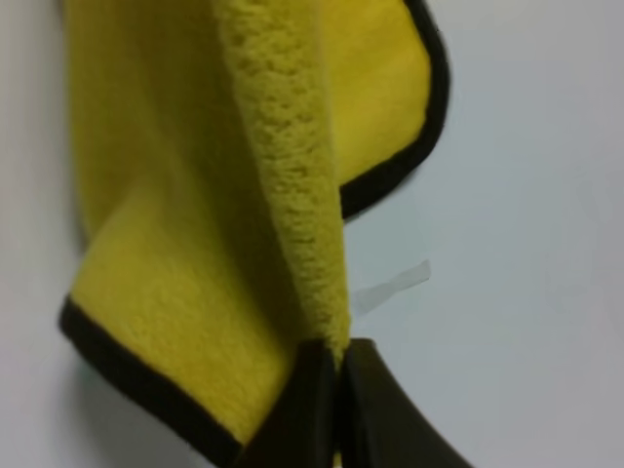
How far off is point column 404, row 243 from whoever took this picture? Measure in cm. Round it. 24 cm
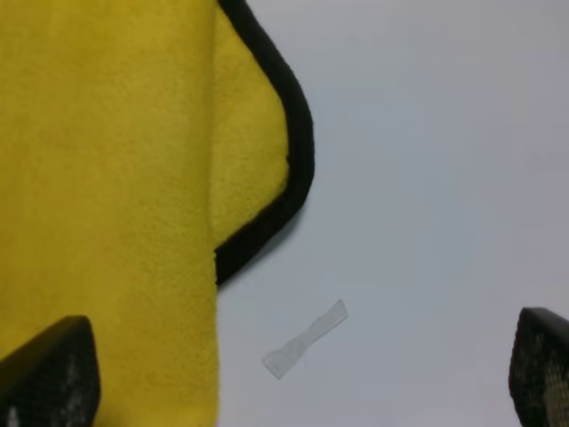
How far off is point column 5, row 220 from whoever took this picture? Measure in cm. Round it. 17 cm
